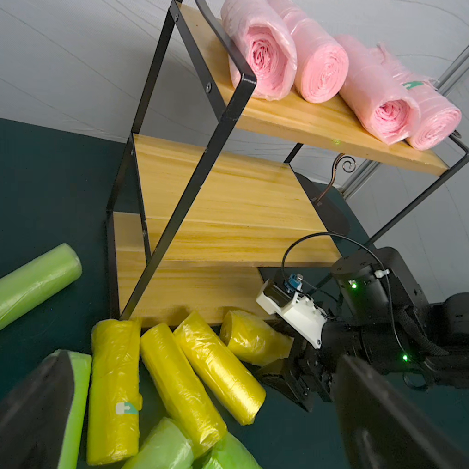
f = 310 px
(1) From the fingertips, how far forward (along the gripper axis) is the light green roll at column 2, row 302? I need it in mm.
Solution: 206 mm
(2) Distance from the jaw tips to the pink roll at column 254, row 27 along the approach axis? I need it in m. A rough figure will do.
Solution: 0.18 m
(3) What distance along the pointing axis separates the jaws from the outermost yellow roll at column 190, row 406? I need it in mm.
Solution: 154 mm
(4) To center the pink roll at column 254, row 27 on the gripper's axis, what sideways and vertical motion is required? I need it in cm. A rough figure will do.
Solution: Right by 3 cm and up by 9 cm
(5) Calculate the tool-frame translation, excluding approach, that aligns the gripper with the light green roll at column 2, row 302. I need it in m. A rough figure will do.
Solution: Left by 0.23 m and down by 0.17 m
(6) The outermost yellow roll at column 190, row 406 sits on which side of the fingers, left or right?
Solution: Left
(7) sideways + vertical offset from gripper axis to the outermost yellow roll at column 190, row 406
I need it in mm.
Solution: Left by 18 mm and down by 267 mm
